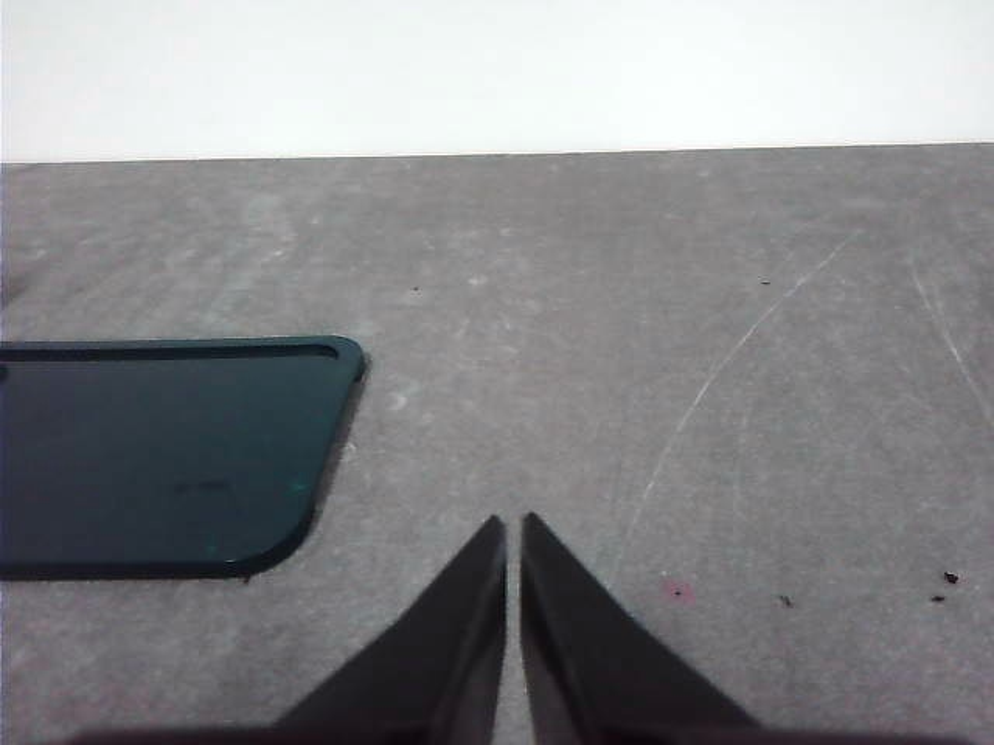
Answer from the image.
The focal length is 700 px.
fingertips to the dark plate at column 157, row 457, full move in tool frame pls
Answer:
6.2 in to the left / 3.1 in down / 6.9 in forward
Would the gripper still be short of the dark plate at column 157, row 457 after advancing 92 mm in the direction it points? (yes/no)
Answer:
yes
